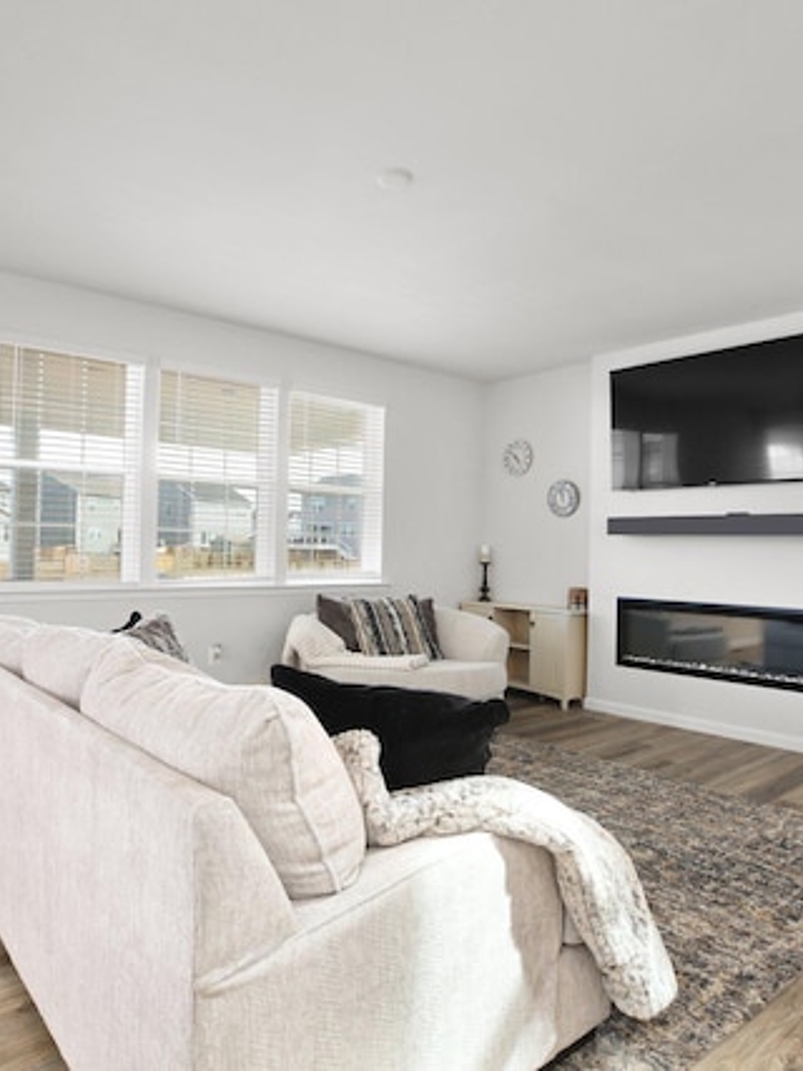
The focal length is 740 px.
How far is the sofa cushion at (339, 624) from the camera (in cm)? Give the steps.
Endpoints: (333, 596), (347, 650)
Physical span ≈ 36.6 cm
Span in pixels = sqrt((347 - 333)^2 + (650 - 596)^2) = 56 px
Depth = focal length * physical span / span in pixels = 740 * 36.6 / 56 = 483.6 cm
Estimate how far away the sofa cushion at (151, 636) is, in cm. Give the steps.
Endpoints: (113, 629), (188, 660)
Physical span ≈ 29.6 cm
Span in pixels = sqrt((188 - 113)^2 + (660 - 629)^2) = 81 px
Depth = focal length * physical span / span in pixels = 740 * 29.6 / 81 = 270.4 cm
